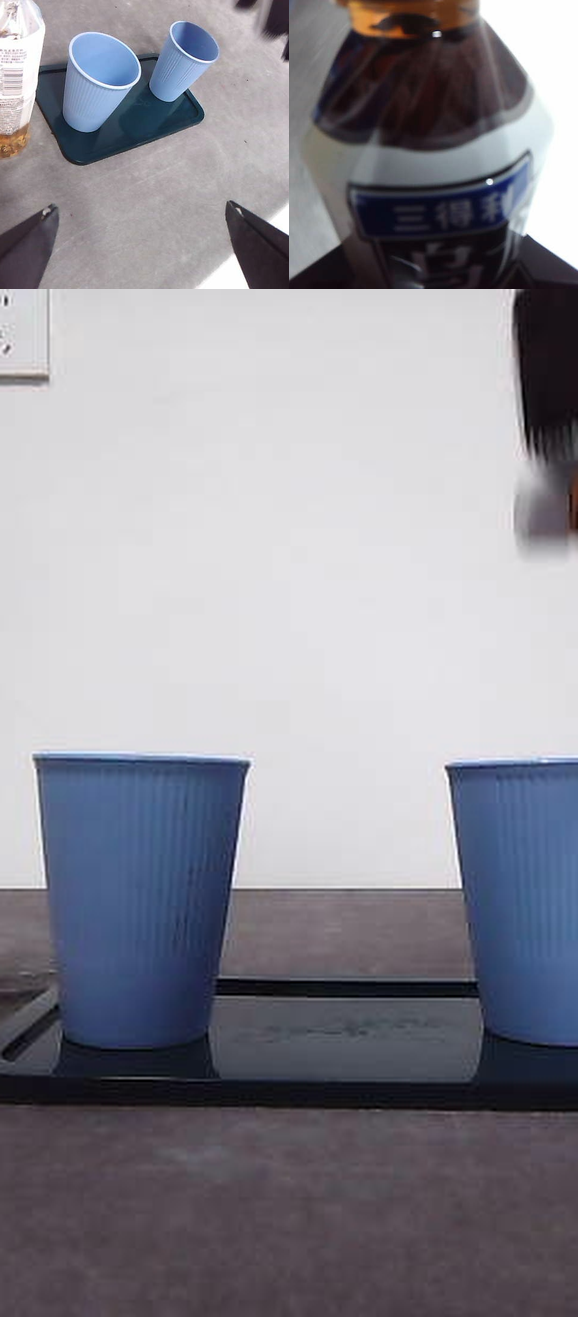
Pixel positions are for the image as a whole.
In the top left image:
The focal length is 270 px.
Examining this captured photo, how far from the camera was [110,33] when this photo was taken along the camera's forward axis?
1.694 ft

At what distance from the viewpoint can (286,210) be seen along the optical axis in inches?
18.31

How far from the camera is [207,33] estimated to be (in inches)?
16.94

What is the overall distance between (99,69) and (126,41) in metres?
0.197

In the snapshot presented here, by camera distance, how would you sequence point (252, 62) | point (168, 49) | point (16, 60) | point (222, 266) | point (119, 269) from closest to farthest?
point (16, 60) → point (119, 269) → point (222, 266) → point (168, 49) → point (252, 62)

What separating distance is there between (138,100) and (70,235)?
0.779 ft

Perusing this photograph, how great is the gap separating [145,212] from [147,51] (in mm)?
327

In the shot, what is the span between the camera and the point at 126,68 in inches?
13.41

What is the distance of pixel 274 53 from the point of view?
76.9cm

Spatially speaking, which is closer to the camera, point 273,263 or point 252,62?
point 273,263

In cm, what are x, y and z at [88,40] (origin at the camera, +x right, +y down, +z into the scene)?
(-6.5, -12.0, 31.7)

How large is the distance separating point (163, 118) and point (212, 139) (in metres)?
0.099

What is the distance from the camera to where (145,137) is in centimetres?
41.5

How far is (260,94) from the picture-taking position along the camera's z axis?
0.627m

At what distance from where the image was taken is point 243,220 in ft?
0.334

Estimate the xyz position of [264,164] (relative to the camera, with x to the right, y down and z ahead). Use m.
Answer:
(0.220, 0.036, 0.505)

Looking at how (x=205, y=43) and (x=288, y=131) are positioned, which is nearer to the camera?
(x=205, y=43)
